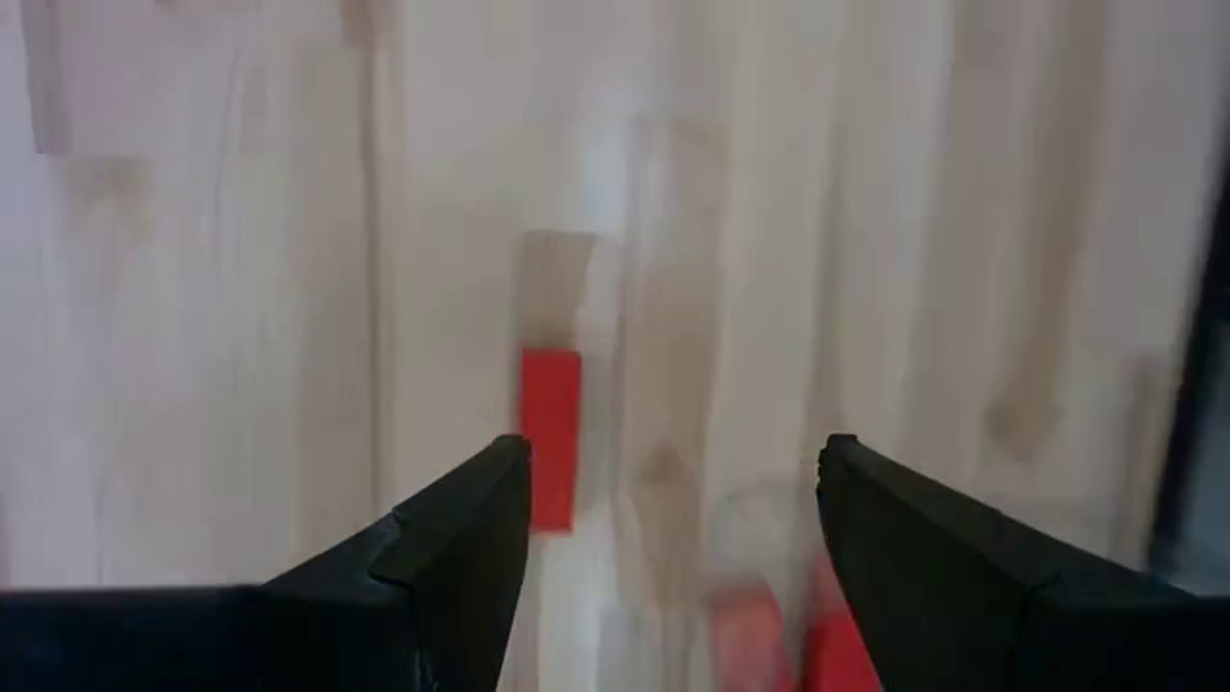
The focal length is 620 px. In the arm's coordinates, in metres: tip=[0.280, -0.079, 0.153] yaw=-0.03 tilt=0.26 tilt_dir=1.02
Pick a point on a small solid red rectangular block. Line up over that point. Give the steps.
Small solid red rectangular block: pixel (548, 366)
Where the gripper would land: (596, 353)
Offset right in the image ≈ -0.021 m
Offset up in the image ≈ -0.004 m
Image right, in the arm's axes = (cos(yaw), sin(yaw)) = (cos(-0.03), sin(-0.03)) = (1.000, -0.030)
Image up, in the arm's axes = (-sin(yaw), cos(yaw)) = (0.030, 1.000)
Move = offset right * image right + offset up * image up = -0.021 * (1.000, -0.030) + (-0.004) * (0.030, 1.000) = (-0.021, -0.003) m
Goal = tip + move = (0.280, -0.079) + (-0.021, -0.003) = (0.259, -0.082) m
Distance to move = sqrt((-0.021)^2 + (-0.003)^2) = 0.021 m
Lined up before moving (within 0.02 m)? 0.021 >= 0.02, so no
